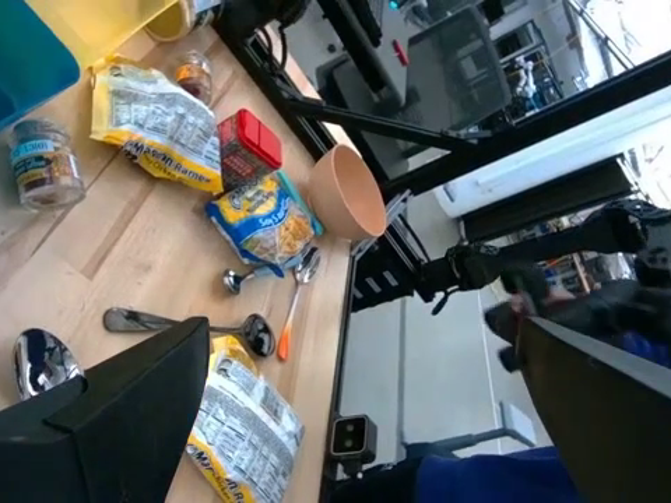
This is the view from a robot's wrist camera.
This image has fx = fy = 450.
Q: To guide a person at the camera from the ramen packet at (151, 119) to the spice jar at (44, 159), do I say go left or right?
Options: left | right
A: left
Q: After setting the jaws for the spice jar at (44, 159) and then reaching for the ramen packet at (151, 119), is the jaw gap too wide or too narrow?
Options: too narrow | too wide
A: too narrow
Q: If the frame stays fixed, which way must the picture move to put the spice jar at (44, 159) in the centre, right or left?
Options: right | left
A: right
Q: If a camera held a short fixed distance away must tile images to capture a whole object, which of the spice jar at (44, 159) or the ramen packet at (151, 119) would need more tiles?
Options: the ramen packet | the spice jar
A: the ramen packet
